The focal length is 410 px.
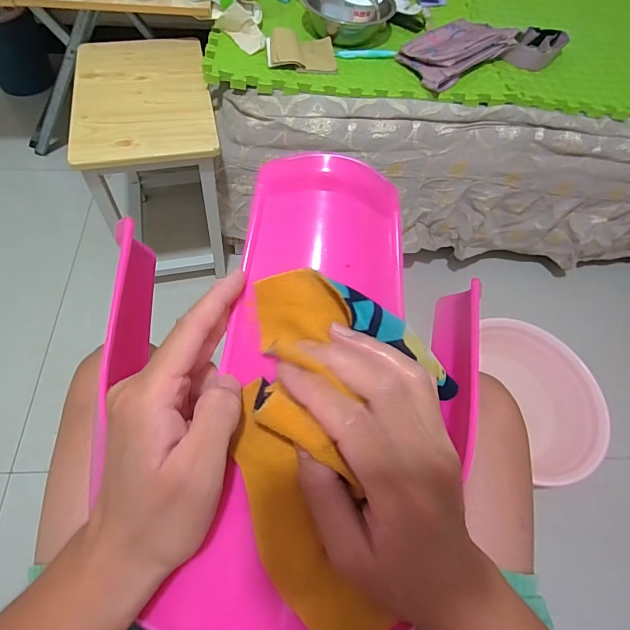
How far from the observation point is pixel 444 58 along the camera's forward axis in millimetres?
731

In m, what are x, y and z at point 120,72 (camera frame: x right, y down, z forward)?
(-0.363, -0.452, 0.674)

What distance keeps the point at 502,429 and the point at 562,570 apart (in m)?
1.104

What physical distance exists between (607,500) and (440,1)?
133.6cm

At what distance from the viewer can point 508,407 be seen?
19.19 inches

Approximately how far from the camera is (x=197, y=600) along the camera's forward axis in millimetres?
233

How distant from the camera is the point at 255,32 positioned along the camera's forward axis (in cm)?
73.7

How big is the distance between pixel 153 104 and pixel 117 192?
0.500 metres

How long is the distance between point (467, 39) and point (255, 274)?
81.8 centimetres

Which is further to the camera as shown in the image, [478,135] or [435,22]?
[435,22]

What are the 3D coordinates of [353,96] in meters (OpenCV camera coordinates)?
(0.070, -0.408, 0.710)

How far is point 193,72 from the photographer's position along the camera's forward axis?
0.695m

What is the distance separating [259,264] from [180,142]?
1.629 ft

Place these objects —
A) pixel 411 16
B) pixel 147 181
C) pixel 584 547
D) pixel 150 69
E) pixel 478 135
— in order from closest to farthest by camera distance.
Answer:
1. pixel 150 69
2. pixel 478 135
3. pixel 411 16
4. pixel 147 181
5. pixel 584 547

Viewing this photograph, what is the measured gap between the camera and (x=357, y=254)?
10.14 inches

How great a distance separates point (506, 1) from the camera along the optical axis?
3.199ft

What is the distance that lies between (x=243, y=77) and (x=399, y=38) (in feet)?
1.420

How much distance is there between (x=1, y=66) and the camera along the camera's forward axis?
115.0cm

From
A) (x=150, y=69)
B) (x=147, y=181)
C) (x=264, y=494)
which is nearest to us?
(x=264, y=494)

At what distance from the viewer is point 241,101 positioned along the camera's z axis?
2.228ft

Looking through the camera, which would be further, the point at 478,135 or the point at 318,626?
the point at 478,135

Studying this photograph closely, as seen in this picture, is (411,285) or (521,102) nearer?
(521,102)

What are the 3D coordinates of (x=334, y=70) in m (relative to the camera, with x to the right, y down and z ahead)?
(0.035, -0.474, 0.730)
